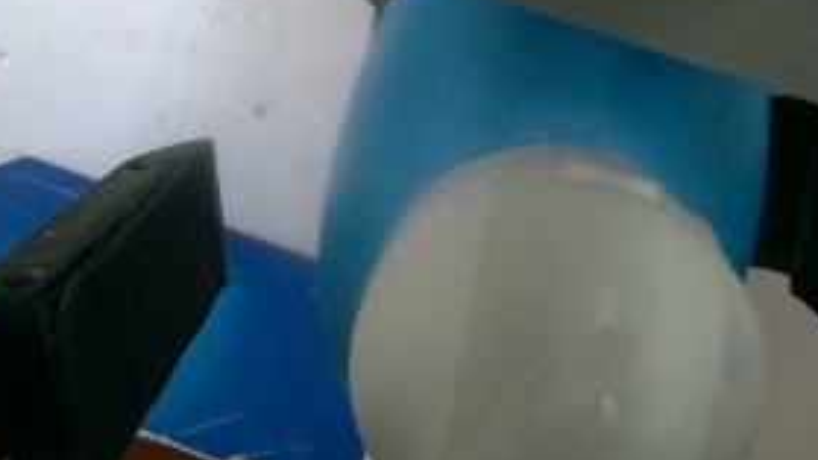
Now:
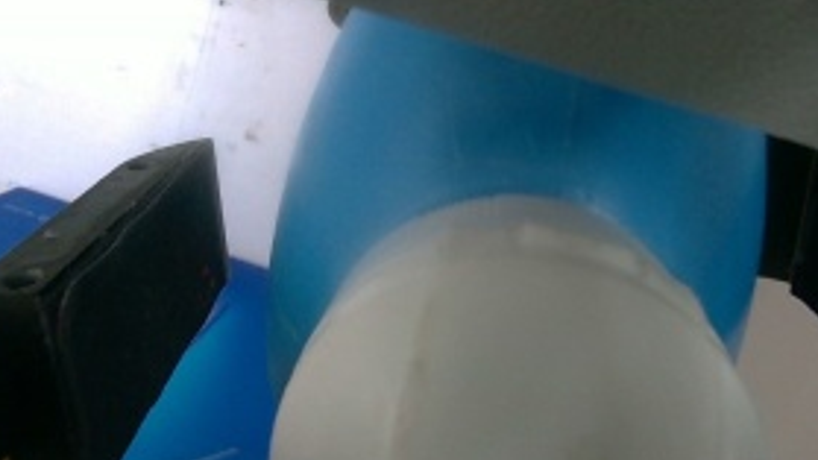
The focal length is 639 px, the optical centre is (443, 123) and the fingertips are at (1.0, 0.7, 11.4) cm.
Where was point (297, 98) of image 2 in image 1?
[307, 74]
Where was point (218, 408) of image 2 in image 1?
[226, 375]
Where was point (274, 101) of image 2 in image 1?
[283, 77]
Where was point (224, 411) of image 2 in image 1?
[230, 383]
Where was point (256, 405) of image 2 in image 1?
[256, 380]
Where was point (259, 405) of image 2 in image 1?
[259, 378]
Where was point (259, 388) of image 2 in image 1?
[257, 365]
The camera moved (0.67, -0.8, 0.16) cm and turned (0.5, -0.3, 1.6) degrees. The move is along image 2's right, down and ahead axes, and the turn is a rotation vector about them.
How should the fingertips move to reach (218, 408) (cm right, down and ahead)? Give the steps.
In image 1: (226, 375)
Lens distortion: small
With the camera's turn undone = (226, 375) rotated by (-0.5, 0.3, -1.6) degrees = (236, 387)
Disparity in y = 387 − 408 = -21 px
Pixels from centre = 387 − 123 = 264 px
Depth = (focal length × move down − pixels from centre × move ahead) / disparity = (639 × (-0.8) − 264 × 0.16) / (-21) = (-511.2 − 42.24) / (-21) = -553.44 / (-21) = 26.4 cm
Right of the camera ≈ -9.4 cm
Down from the camera ≈ 11.8 cm
Offset = (right, down, depth) − fingertips = (-9.4, 11.8, 26.4) − (1.0, 0.7, 11.4) = (-10.4, 11.1, 15.0) cm
Between the fingers? no
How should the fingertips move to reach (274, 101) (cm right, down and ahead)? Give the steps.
In image 1: (283, 77)
Lens distortion: small
With the camera's turn undone = (283, 77) rotated by (-0.5, 0.3, -1.6) degrees = (285, 87)
Disparity in y = 87 − 101 = -14 px
Pixels from centre = 87 − 123 = -36 px
Depth = (focal length × move down − pixels from centre × move ahead) / disparity = (639 × (-0.8) − (-36) × 0.16) / (-14) = (-511.2 − (-5.76)) / (-14) = -505.44 / (-14) = 36.1 cm
Right of the camera = (x − centre x) × depth / focal length = (274 − 443) × 36.1 / 639 = -9.5 cm
Down from the camera = (y − centre y) × depth / focal length = (101 − 123) × 36.1 / 639 = -1.2 cm
Offset = (right, down, depth) − fingertips = (-9.5, -1.2, 36.1) − (1.0, 0.7, 11.4) = (-10.5, -1.9, 24.7) cm
Between the fingers? no
